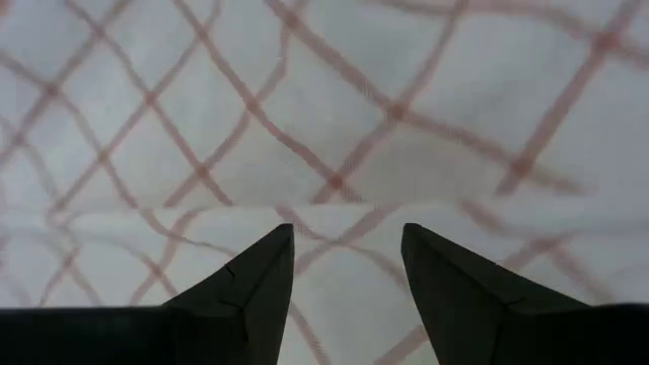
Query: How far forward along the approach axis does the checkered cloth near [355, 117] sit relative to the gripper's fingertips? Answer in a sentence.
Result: The checkered cloth near [355, 117] is 7.4 centimetres ahead.
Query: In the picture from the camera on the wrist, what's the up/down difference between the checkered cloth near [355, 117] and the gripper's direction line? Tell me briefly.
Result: Just 2.9 centimetres up.
